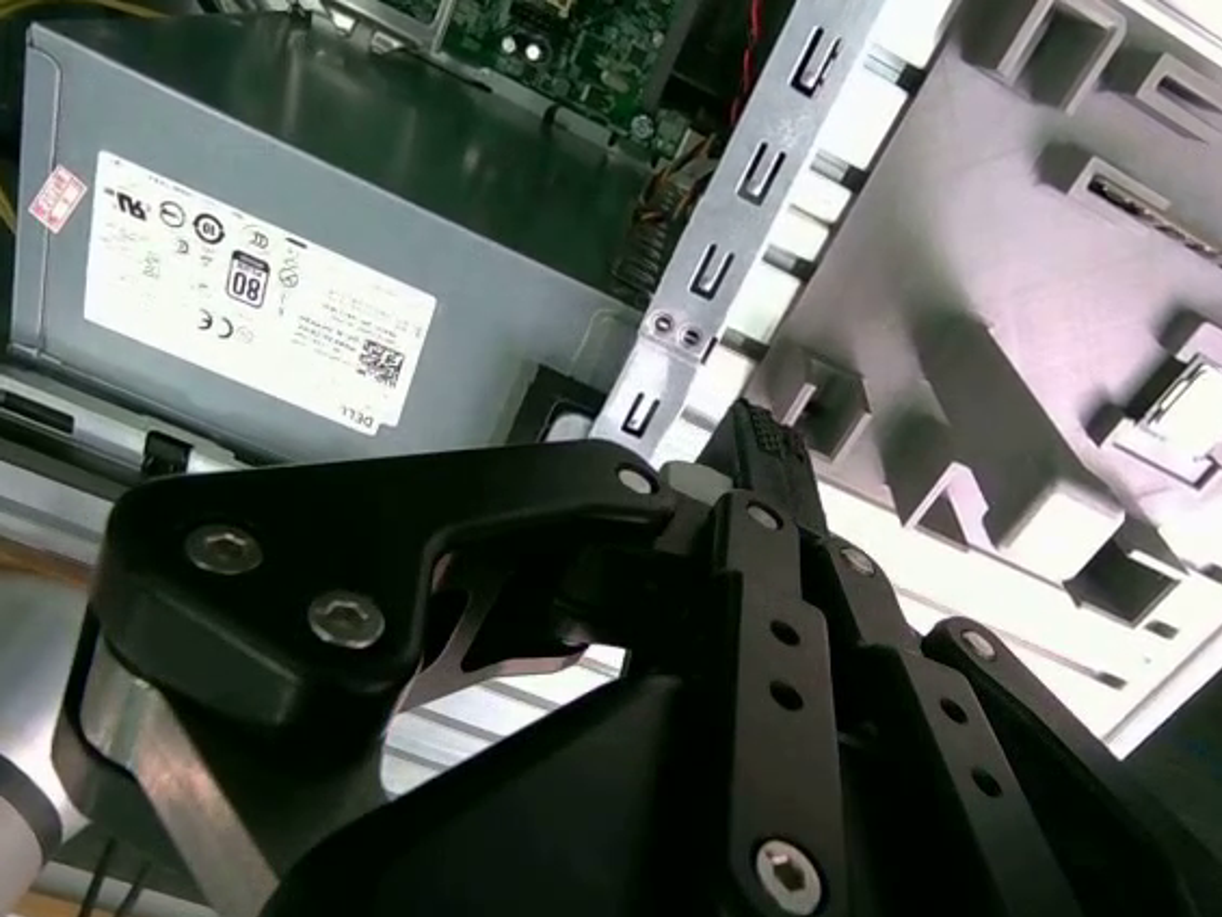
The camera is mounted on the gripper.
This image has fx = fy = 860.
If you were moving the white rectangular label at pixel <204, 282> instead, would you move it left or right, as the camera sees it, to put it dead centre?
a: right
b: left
a
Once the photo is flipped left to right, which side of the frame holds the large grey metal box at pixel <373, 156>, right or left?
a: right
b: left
a
